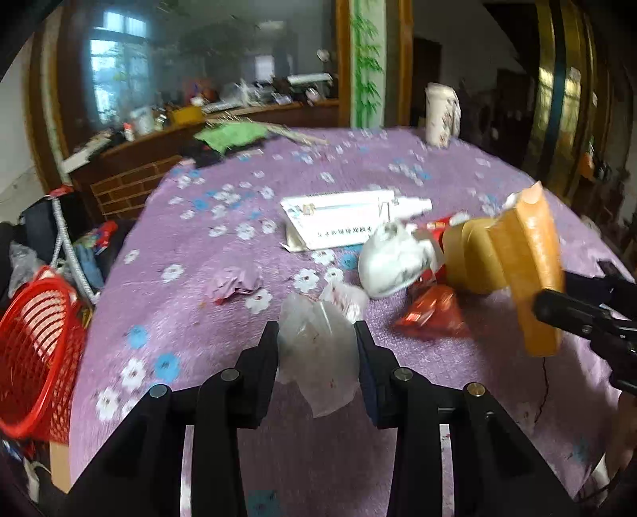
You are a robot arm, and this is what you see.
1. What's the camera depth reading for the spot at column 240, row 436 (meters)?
0.116 m.
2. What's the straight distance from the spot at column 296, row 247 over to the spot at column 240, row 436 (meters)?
0.179 m.
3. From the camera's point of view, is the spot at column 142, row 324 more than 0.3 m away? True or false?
False.
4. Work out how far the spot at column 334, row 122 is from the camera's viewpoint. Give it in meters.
0.797 m.
